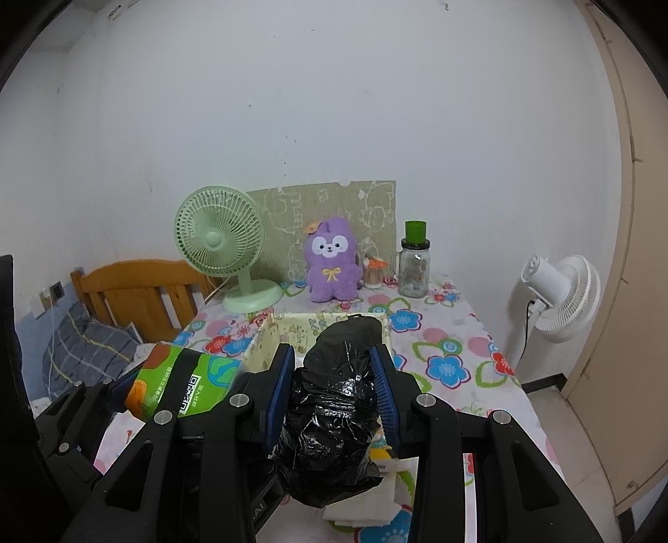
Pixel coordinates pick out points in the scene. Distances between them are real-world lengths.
Euclidean distance pixel x=251, y=187 to pixel x=293, y=130	20.6 centimeters
depth reading for pixel x=293, y=130	60.9 centimeters
pixel x=311, y=493 to pixel x=462, y=272 dist	80.0 centimeters
pixel x=251, y=187 distance to camera	68.5 centimeters
measured depth of pixel x=462, y=253	72.6 centimeters
depth of pixel x=170, y=372	12.2 centimeters
